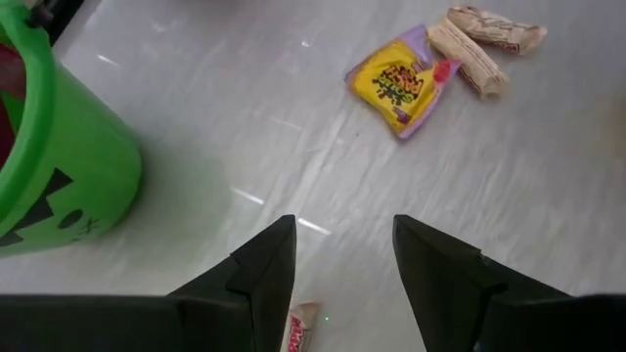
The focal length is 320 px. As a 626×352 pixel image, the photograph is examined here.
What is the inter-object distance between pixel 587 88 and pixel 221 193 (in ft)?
1.05

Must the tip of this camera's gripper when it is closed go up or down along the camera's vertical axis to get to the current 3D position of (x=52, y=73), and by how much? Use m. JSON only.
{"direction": "up", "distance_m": 0.069}

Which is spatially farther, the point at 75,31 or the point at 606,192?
the point at 75,31

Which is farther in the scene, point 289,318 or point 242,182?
point 242,182

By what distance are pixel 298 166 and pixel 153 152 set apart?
0.13 metres

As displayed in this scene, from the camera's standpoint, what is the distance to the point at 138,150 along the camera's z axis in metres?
0.27

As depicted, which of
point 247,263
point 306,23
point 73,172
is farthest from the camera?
point 306,23

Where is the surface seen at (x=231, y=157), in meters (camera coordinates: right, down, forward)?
(-0.072, -0.018, 0.272)

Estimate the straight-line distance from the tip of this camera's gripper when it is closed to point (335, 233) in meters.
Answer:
0.14

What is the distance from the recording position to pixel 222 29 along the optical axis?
300mm

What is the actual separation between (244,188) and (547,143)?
252 mm

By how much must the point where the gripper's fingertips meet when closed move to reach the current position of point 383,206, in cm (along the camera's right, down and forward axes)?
(4.5, 0.3, 14.5)

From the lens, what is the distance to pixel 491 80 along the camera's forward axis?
254 mm

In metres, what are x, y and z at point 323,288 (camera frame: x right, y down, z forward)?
(0.006, 0.085, 0.244)

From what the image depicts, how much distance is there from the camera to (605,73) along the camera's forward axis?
266 mm

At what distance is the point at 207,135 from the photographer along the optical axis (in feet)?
0.91

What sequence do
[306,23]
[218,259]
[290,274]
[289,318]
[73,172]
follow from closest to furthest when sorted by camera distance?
[290,274] → [73,172] → [289,318] → [218,259] → [306,23]

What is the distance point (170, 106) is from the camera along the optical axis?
286mm

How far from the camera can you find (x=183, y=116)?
0.28 meters

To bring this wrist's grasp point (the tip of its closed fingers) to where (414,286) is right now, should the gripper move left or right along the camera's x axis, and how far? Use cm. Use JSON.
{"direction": "right", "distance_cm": 1.8}

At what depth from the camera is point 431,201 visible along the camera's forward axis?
0.25 metres

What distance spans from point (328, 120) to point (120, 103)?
0.630ft

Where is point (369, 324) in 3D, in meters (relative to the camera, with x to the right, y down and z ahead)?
(0.040, 0.109, 0.236)

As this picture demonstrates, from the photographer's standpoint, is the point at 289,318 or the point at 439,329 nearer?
the point at 439,329

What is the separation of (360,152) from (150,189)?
0.598 feet

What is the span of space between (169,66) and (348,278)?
250 millimetres

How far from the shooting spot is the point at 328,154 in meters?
0.27
